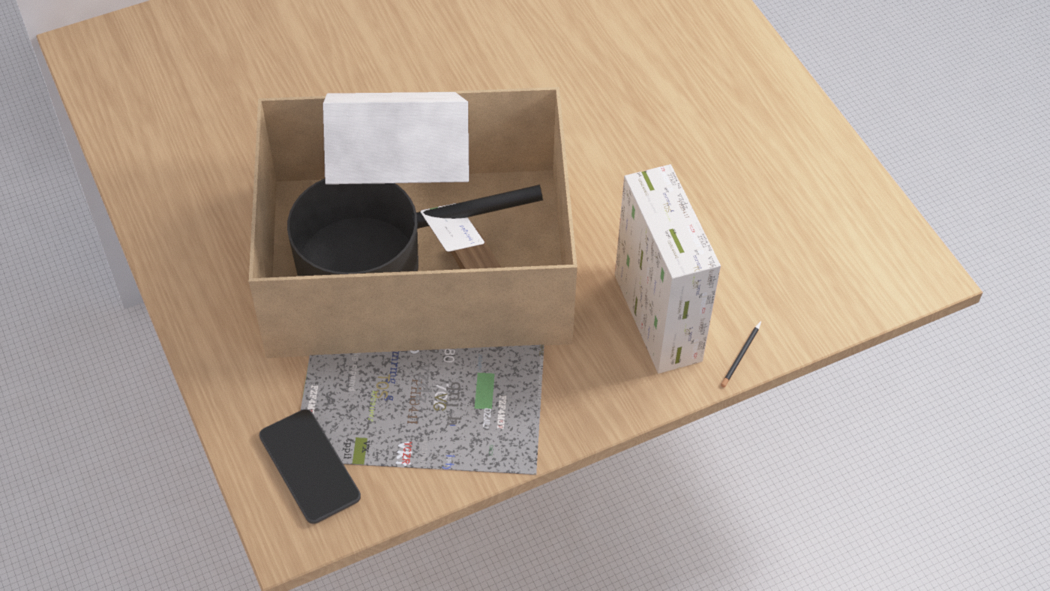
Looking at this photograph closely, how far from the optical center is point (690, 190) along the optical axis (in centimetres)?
219.3

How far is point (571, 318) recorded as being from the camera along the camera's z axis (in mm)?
1990

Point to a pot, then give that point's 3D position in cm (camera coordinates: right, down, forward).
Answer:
[373, 226], at (-21.0, -9.6, 214.1)

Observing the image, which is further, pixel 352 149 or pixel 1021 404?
pixel 1021 404

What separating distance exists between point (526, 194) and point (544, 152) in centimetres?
16.6

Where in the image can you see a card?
[454,232]

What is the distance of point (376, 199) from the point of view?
211.4cm

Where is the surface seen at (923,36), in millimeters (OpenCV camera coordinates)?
(869, -565, 3382)

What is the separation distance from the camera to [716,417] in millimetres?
2816

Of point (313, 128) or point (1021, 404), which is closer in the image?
point (313, 128)

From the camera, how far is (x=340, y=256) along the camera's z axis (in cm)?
211.0

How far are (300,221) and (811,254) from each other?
2.285 feet

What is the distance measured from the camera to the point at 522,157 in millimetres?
2180

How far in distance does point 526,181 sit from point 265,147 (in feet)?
1.211

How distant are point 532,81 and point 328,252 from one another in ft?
1.409

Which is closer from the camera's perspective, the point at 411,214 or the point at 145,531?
the point at 411,214

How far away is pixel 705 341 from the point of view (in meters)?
1.986

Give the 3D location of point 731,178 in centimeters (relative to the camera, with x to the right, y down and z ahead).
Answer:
(29.4, -16.6, 220.6)

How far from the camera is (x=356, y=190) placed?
210.3cm
